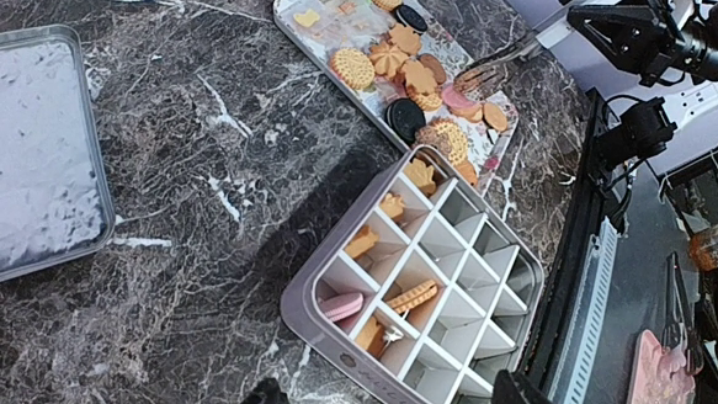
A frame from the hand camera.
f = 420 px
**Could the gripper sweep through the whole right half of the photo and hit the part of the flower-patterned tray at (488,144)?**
yes

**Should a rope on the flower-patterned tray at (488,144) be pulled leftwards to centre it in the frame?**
yes

